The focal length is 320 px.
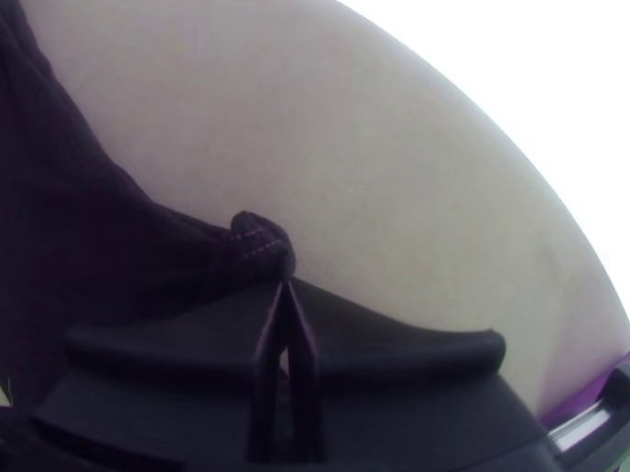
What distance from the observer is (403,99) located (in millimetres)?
161

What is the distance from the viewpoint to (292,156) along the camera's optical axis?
0.15 meters

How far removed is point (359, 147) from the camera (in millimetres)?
157

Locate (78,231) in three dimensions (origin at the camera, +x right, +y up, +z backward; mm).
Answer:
(-137, -1, -146)

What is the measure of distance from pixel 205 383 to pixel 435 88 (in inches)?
7.28

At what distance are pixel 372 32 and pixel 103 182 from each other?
18.4 centimetres

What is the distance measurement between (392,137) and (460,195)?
49 millimetres

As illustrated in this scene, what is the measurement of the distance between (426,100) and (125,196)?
0.18 meters

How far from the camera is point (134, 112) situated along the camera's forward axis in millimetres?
152

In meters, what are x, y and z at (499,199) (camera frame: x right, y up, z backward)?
(0.108, 0.018, -0.160)

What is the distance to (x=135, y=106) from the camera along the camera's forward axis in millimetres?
152

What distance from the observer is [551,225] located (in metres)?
0.16

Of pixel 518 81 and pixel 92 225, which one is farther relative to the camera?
pixel 518 81

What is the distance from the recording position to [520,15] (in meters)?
0.17

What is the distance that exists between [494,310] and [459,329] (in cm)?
2.5

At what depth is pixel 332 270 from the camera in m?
0.15

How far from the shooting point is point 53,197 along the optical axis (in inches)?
5.63

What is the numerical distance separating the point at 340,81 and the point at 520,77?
0.14 meters

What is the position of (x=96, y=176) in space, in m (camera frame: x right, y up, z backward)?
(-0.123, 0.031, -0.144)
